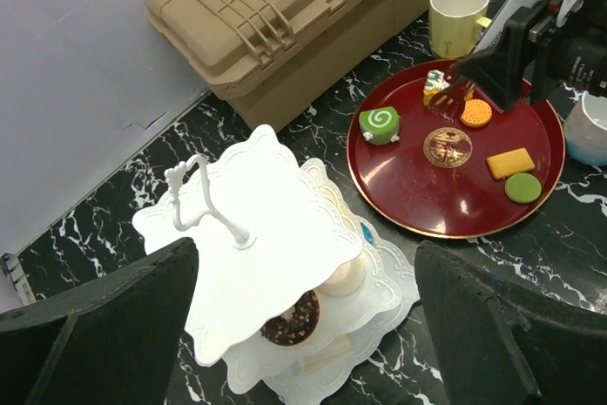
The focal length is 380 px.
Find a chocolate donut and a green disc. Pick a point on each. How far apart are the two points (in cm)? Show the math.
Chocolate donut: at (288, 328), depth ≈ 36.2 cm
Green disc: at (522, 183), depth ≈ 51.6 cm
Gap across the image ≈ 34.5 cm
Depth gap = 51.6 - 36.2 = 15.4 cm
Total distance = √(gap across the image² + depth gap²) = √(34.5² + 15.4²) = 37.8 cm
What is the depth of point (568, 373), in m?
0.061
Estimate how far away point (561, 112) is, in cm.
55.4
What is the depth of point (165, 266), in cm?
11.5
